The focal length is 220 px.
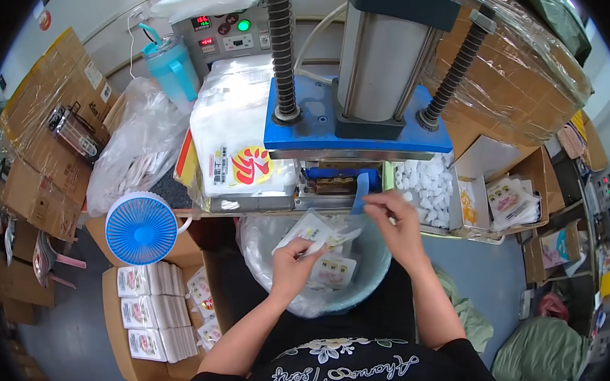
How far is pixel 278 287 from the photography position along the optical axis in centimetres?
32.5

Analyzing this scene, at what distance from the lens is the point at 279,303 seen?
1.033ft

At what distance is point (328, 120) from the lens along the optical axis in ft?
0.802

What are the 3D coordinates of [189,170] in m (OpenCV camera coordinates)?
(-0.247, -0.045, 0.419)

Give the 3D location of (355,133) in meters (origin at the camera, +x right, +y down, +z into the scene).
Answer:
(0.055, -0.062, 0.230)

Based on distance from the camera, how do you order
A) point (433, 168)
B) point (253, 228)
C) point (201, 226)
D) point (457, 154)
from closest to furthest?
1. point (457, 154)
2. point (433, 168)
3. point (253, 228)
4. point (201, 226)

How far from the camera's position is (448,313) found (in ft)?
0.849

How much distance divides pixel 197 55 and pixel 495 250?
2012 millimetres

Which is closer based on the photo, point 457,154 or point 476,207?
point 457,154

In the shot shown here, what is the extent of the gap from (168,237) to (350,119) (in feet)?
1.408

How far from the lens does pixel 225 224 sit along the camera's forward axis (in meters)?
0.766

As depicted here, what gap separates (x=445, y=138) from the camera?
238mm

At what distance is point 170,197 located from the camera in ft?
1.522

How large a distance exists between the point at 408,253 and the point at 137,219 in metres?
0.484

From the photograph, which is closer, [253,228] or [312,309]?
[312,309]

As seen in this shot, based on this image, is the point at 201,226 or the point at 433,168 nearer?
the point at 433,168

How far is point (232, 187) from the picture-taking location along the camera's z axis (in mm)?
428

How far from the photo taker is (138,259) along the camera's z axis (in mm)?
345

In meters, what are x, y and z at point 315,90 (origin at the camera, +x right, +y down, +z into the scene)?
(0.013, -0.133, 0.266)

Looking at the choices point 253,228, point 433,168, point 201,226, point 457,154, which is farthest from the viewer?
point 201,226

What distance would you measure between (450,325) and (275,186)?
1.382 feet

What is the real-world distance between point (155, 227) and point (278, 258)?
26.7 cm

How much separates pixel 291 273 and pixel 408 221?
0.196 meters
